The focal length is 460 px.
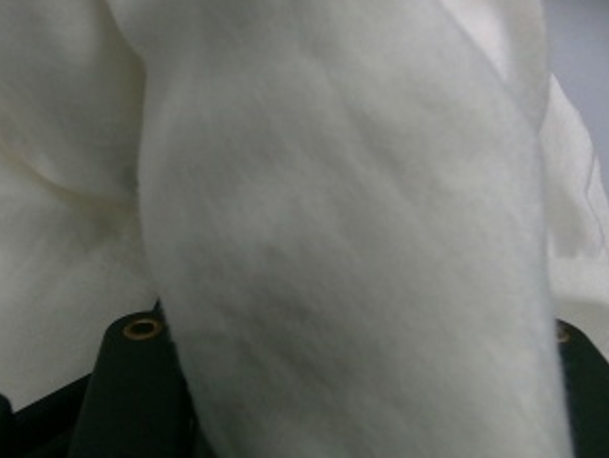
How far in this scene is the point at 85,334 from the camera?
12.0 centimetres

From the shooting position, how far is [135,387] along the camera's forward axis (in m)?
0.067

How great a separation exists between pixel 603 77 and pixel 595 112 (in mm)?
25

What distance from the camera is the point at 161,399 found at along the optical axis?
0.065 m

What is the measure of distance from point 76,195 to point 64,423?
0.079 metres

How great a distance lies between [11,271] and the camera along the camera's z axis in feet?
0.385

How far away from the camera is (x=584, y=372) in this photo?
0.075 meters

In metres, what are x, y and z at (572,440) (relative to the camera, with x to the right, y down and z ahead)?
(0.035, 0.027, 0.062)

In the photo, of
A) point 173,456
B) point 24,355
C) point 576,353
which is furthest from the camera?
point 24,355

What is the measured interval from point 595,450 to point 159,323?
68 millimetres

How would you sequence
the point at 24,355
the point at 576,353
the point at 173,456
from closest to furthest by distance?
the point at 173,456, the point at 576,353, the point at 24,355

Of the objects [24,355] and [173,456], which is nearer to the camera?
[173,456]

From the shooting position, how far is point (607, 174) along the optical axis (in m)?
0.213

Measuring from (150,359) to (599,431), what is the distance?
0.214 ft

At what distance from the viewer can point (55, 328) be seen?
0.117m

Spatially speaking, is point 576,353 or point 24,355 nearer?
point 576,353

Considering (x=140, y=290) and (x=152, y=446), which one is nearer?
(x=152, y=446)

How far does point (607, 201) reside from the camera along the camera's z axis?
0.206 m

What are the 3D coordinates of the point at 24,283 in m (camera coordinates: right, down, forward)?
(-0.075, 0.015, 0.118)

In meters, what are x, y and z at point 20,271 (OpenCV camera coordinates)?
(-0.077, 0.011, 0.119)

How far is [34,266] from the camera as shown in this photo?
12.1 cm

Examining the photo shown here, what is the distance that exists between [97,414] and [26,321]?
6.9 centimetres

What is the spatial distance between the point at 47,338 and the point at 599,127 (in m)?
0.245
